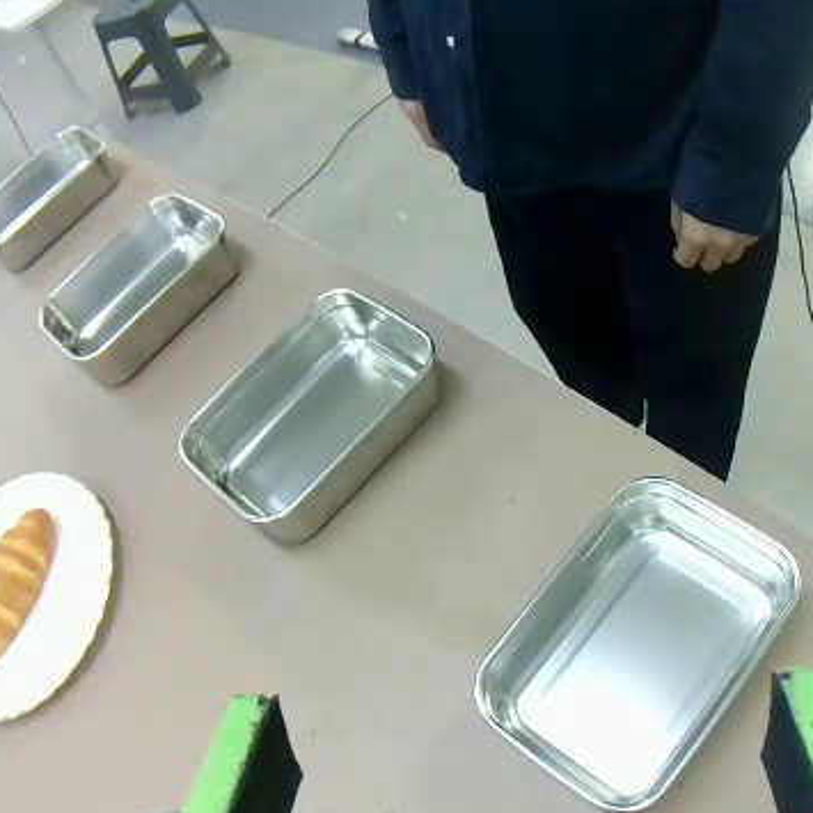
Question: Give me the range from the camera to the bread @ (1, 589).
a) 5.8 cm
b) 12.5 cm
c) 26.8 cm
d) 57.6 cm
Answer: d) 57.6 cm

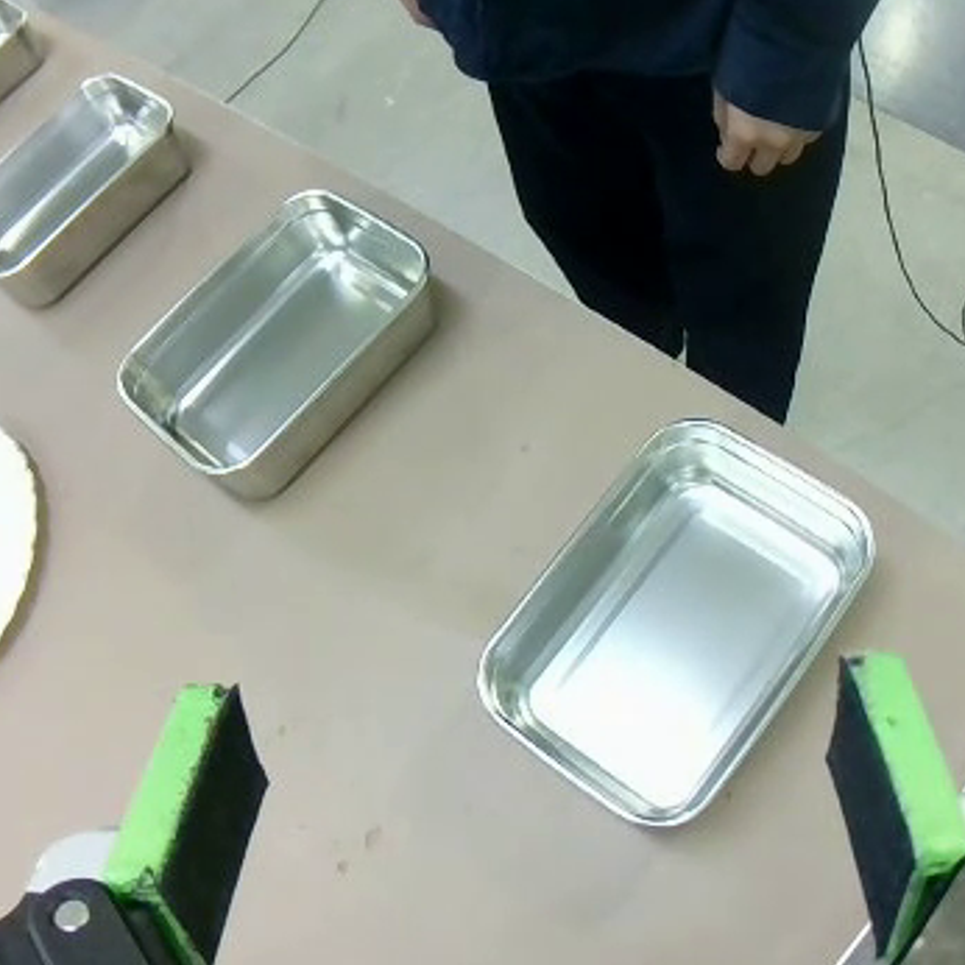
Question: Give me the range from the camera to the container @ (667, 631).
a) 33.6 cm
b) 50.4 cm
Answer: b) 50.4 cm

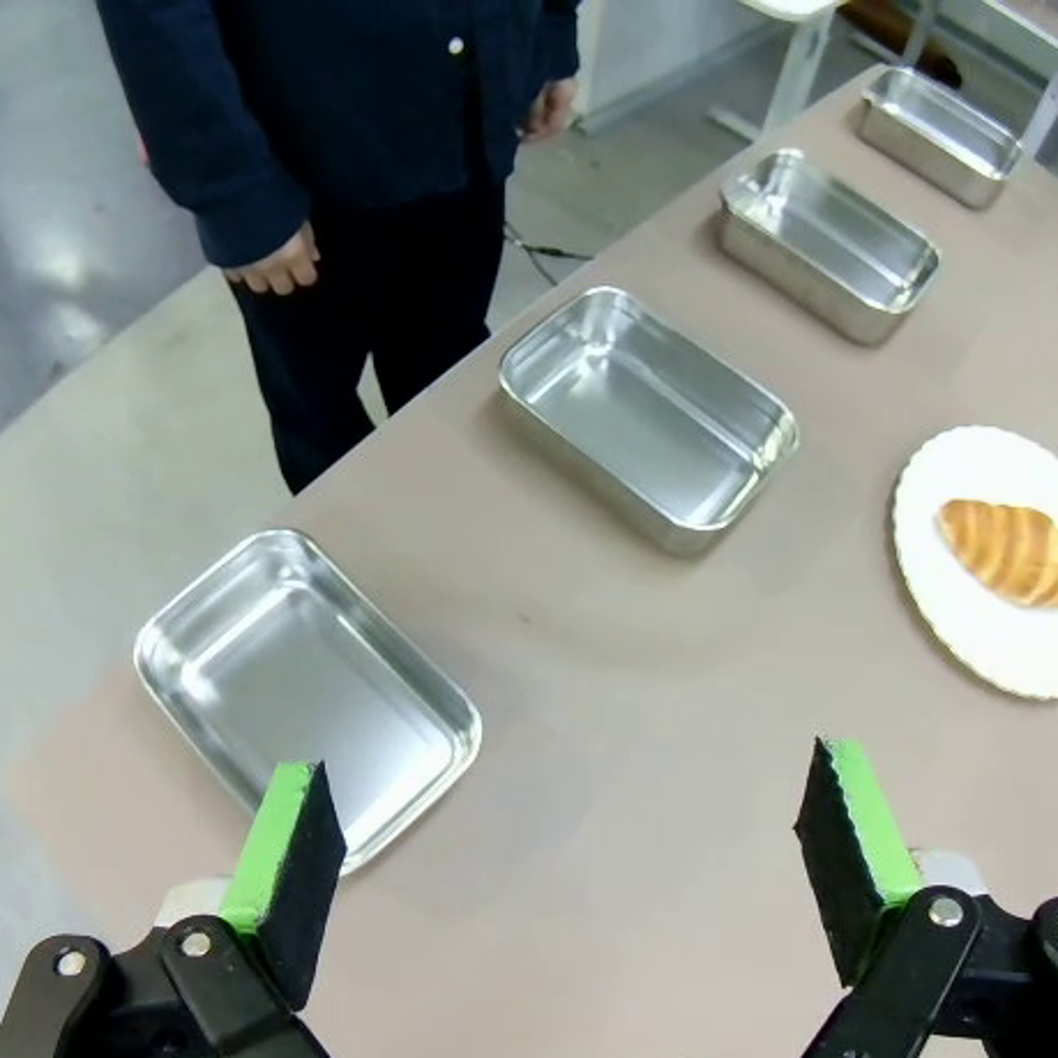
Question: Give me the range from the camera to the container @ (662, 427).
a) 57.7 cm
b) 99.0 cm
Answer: a) 57.7 cm

